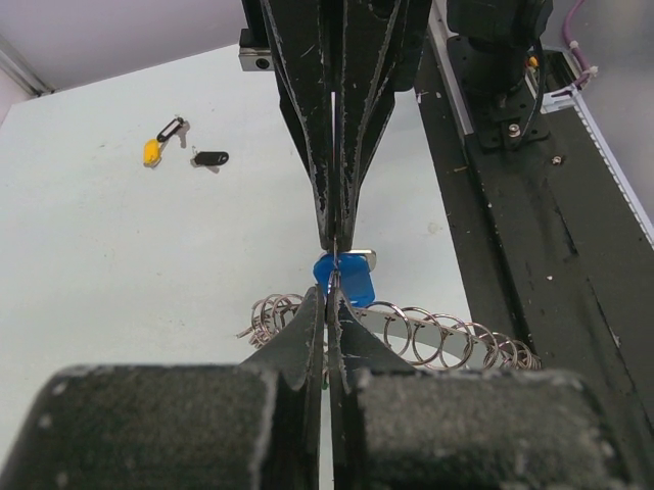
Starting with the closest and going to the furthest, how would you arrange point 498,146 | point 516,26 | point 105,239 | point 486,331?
point 486,331, point 516,26, point 498,146, point 105,239

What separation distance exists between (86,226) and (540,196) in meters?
0.543

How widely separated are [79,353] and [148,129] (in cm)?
33.6

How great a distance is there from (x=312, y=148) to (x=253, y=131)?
1.390 feet

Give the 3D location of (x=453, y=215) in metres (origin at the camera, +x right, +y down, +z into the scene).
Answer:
(0.128, -0.034, 0.416)

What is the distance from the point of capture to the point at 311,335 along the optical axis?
0.319 feet

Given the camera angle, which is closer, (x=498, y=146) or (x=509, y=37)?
(x=509, y=37)

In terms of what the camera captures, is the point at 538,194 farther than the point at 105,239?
No

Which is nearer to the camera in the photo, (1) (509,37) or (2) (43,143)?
(1) (509,37)

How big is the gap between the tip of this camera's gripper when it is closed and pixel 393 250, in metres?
0.261

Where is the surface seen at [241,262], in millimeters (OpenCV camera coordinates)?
(-97, 16, 435)

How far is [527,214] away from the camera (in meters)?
0.385

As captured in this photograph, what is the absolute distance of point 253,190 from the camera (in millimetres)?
483

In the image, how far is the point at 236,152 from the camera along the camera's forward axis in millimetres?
523

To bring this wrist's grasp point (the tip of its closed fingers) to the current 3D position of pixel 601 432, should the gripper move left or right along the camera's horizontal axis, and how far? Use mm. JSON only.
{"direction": "right", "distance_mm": 24}

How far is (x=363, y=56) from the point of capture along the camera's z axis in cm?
13.1

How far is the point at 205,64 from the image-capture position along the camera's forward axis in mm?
645

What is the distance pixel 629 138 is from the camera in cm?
40.1

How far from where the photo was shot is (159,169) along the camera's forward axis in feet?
1.774

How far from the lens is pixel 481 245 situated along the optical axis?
39.1 cm

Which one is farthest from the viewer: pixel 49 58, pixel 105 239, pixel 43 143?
pixel 49 58

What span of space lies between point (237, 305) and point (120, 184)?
27.9cm

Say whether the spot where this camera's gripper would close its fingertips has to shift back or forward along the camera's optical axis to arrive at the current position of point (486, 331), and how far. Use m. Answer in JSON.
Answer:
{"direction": "forward", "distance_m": 0.177}

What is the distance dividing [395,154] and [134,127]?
408 millimetres

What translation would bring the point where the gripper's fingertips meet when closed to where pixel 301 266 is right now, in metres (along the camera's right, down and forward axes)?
(-0.028, 0.002, 0.267)

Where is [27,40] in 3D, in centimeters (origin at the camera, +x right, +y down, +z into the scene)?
(-53.9, -36.9, 70.3)

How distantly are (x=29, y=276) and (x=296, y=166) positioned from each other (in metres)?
0.365
